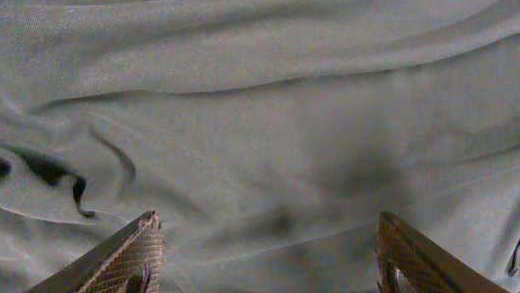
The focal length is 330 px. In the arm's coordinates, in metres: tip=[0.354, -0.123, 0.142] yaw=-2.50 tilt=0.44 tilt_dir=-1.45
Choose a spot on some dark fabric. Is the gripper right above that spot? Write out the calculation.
Dark fabric: pixel (268, 83)
Going straight down, the gripper lands at: (223, 142)
Offset right in the picture: about 0.033 m
Offset up in the picture: about 0.044 m
Picture right, in the arm's axes = (cos(yaw), sin(yaw)) = (cos(-2.50), sin(-2.50)) = (-0.801, -0.598)
Picture up, in the arm's axes = (-sin(yaw), cos(yaw)) = (0.598, -0.801)
Move = offset right * picture right + offset up * picture up = 0.033 * (-0.801, -0.598) + 0.044 * (0.598, -0.801) = (0.000, -0.055) m
Goal = tip + move = (0.354, -0.123) + (0.000, -0.055) = (0.354, -0.178) m
Length of the move = sqrt(0.000^2 + (-0.055)^2) = 0.055 m
Lined up (within 0.02 m)? 0.055 >= 0.02, so no
